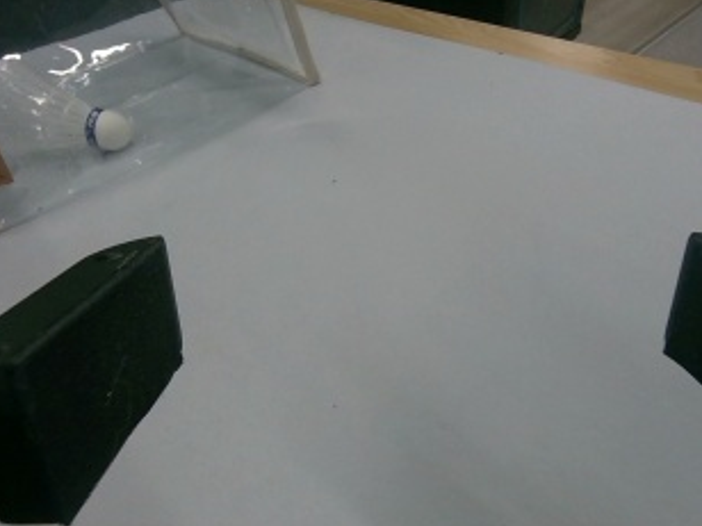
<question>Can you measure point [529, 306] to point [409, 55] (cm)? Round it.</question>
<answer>28</answer>
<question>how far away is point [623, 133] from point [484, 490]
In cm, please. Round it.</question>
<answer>24</answer>
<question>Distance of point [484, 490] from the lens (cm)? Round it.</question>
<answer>16</answer>
